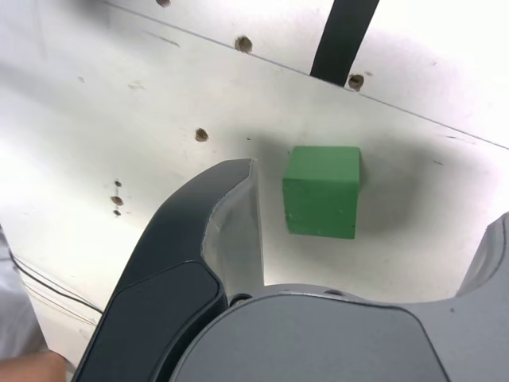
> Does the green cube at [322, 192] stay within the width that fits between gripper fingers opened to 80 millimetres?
yes
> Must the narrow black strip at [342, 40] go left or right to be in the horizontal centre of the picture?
left
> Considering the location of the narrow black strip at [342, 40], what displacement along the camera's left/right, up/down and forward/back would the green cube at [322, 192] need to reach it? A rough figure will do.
right by 8 millimetres / up by 77 millimetres / back by 9 millimetres
